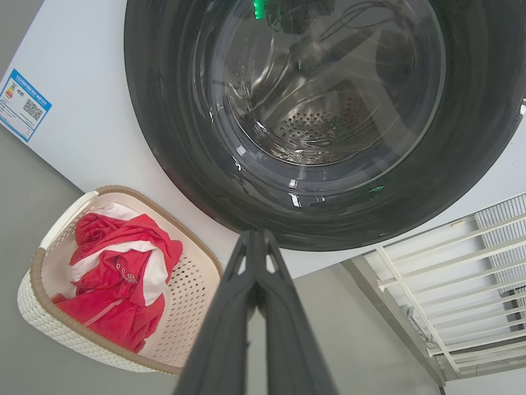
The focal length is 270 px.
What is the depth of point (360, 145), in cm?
40.2
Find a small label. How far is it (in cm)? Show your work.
Pixel: (21, 107)
Endpoints: (2, 91), (40, 121)
Size in the image = √((40 − 2)² + (121 − 91)²) = 48 px
Actual size ≈ 7.5 cm
Depth = focal length × actual size / size in the image = 270 × 7.5 / 48 = 42.2 cm
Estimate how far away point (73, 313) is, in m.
0.364
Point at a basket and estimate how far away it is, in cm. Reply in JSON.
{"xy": [196, 273], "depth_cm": 54.1}
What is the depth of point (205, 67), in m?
0.345
